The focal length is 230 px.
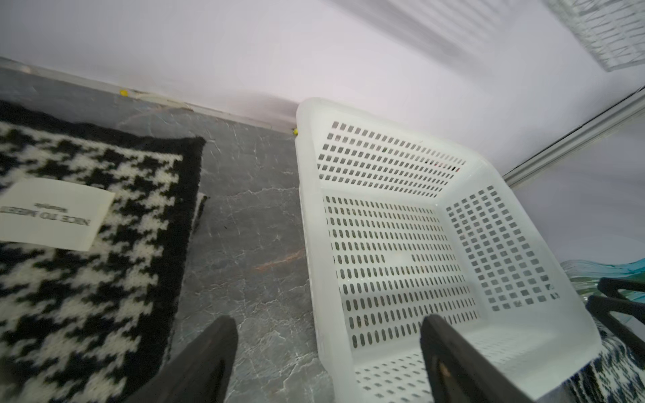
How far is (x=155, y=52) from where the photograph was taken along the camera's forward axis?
0.253m

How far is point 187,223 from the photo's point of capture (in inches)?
6.92

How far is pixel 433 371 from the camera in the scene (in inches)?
3.55

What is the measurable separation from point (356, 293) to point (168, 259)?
0.182 m

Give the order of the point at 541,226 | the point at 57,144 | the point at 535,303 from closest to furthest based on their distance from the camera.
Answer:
1. the point at 57,144
2. the point at 535,303
3. the point at 541,226

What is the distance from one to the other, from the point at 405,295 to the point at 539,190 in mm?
584

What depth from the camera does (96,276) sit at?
144mm

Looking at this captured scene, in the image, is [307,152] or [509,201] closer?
[307,152]

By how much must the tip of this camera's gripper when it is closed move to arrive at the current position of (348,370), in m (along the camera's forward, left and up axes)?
(0.033, -0.014, -0.041)

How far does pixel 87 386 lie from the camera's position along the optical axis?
122 millimetres

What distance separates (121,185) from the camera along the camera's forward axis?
0.170 meters

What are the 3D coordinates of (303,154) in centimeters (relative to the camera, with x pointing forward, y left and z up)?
(19.2, 1.7, 3.5)

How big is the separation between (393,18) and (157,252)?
0.348 m

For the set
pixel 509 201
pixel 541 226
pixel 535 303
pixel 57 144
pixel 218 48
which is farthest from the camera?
pixel 541 226

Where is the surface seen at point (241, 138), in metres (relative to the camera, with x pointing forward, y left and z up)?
(0.304, 0.111, 0.076)

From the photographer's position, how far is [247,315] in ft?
0.669

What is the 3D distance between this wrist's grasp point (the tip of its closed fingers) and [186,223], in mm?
137

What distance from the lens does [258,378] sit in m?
0.185

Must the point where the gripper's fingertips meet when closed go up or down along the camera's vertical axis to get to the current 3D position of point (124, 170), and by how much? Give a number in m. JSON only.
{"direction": "up", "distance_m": 0.071}

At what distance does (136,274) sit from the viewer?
15.3 cm

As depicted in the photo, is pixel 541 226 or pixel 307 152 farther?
pixel 541 226

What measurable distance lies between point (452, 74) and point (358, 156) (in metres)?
0.227

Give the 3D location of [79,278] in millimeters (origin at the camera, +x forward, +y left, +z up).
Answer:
(140, 152, -47)

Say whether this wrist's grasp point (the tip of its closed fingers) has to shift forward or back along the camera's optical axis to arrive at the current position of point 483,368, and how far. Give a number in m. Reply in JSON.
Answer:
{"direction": "back", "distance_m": 0.029}

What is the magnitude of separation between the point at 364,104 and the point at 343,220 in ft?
0.636

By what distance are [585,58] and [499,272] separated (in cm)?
38.7

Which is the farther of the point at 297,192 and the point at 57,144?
the point at 297,192
